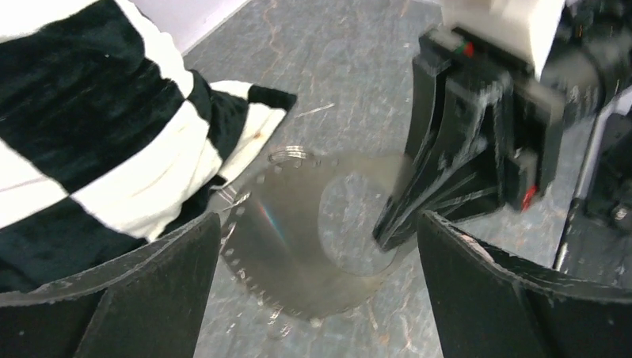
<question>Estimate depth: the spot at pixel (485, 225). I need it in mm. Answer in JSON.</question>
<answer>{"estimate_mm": 435}</answer>
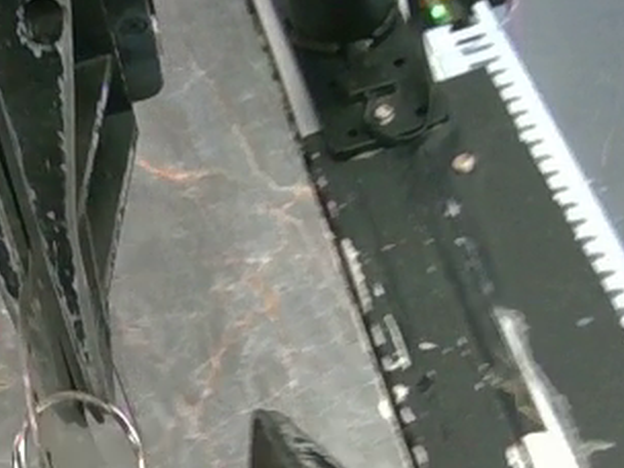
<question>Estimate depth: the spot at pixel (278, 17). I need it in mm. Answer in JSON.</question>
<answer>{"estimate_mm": 595}</answer>
